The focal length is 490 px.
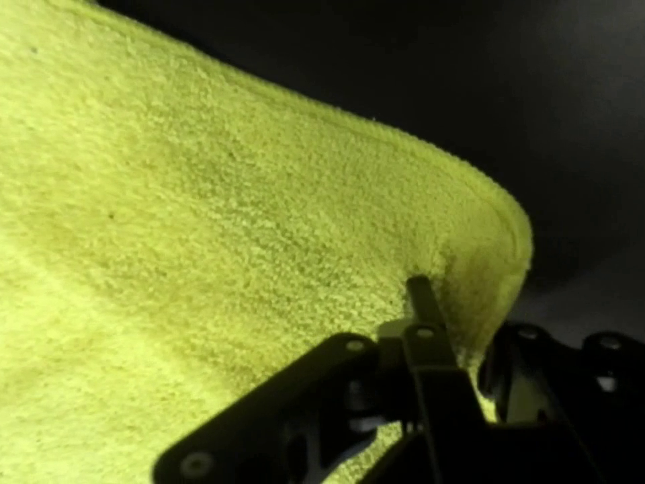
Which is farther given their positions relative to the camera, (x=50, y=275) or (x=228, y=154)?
(x=50, y=275)

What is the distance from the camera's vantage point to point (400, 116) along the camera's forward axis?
6.35 inches

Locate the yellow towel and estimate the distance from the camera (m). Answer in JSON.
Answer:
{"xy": [193, 201], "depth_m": 0.173}

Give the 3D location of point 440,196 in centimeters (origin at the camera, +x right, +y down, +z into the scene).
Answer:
(3.7, -1.4, 15.2)

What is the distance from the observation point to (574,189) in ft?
0.514

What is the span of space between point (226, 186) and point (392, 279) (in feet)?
0.209

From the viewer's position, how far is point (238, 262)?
17.5 centimetres

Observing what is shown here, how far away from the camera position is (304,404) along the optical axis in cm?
10.4

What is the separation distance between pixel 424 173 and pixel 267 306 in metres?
0.072

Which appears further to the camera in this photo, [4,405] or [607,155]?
[4,405]

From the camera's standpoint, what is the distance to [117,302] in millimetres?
190

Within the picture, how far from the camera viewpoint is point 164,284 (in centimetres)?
18.5

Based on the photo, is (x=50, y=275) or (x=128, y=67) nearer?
(x=128, y=67)

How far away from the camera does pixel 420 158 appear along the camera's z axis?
152mm

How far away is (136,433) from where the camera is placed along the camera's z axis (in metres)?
0.200

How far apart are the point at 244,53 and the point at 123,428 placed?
15.1cm

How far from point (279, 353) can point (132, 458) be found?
79 mm

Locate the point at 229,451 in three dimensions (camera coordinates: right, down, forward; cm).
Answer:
(-1.6, 3.7, 8.8)
